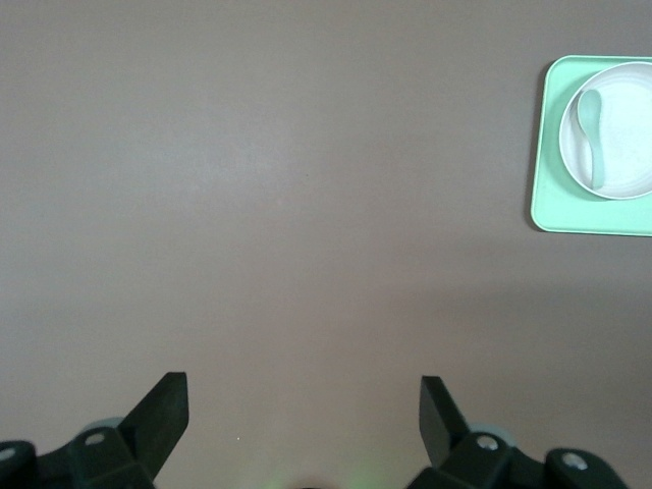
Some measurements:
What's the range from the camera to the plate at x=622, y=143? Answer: 23.8 inches
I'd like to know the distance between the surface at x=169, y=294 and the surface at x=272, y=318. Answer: 7.2 inches
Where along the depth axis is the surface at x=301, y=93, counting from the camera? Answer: 24.7 inches
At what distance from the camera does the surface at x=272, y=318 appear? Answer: 26.6 inches
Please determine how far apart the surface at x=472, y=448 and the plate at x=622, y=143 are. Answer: 27.1 inches
